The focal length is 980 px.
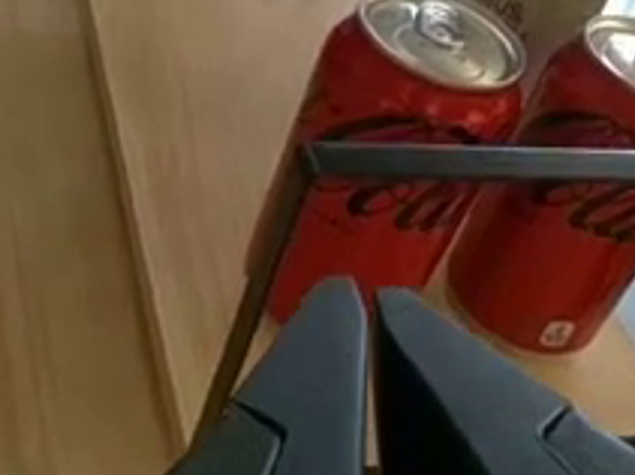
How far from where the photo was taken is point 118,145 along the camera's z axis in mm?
413

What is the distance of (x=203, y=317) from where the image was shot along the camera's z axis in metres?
0.354

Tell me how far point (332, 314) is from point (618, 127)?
24.2cm

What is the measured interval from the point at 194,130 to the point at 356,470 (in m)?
0.374

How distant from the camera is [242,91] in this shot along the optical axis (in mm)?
461

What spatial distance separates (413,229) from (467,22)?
6.8 cm

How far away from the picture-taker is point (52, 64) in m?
0.510

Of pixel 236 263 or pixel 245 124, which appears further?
pixel 245 124

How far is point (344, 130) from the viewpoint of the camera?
0.960 feet

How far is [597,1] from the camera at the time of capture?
37.0 cm

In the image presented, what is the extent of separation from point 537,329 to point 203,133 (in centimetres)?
16.6

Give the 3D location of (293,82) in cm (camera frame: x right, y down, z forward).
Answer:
(-1.2, -7.7, 48.0)

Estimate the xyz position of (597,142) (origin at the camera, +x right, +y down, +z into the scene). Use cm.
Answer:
(9.1, -3.1, 31.8)

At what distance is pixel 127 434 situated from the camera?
0.364 meters

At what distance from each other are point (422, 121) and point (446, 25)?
0.040 meters

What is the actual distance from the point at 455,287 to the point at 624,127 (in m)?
0.103

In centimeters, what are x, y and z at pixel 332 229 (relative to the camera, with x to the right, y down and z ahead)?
(0.5, -0.3, 32.5)

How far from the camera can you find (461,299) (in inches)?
15.16

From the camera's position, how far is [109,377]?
14.96 inches
